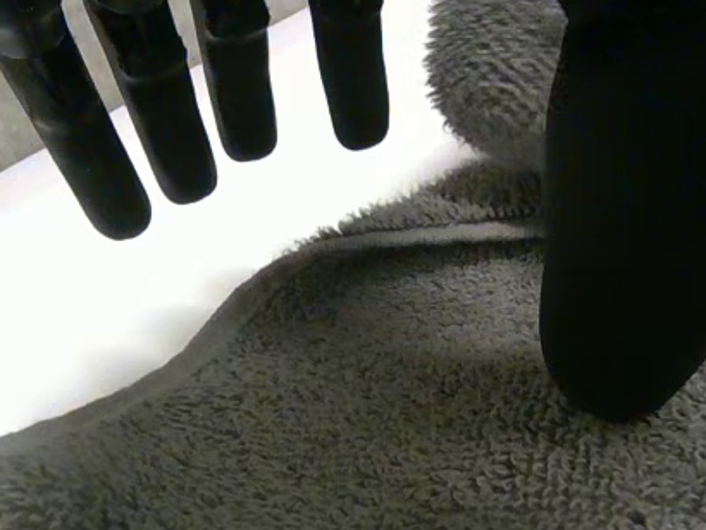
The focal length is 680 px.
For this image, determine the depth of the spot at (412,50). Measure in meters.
0.572 m.
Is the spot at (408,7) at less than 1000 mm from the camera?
Yes.
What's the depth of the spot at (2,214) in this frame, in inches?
18.6 in.
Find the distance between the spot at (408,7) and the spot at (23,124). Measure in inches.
14.3 in.
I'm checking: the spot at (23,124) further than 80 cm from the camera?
No.
